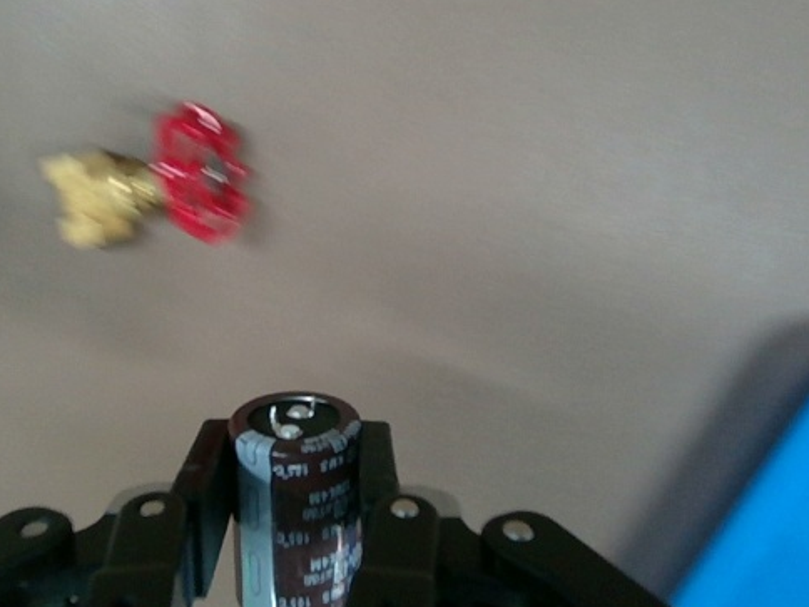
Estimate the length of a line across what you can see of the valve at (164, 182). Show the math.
Physical size ≈ 7.0 cm
Edge pixels: (64, 213), (237, 161)
Apparent size = √((237 - 64)² + (213 - 161)²) = 181 px
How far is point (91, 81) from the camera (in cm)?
26.1
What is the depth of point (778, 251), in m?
0.281
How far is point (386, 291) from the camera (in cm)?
28.1
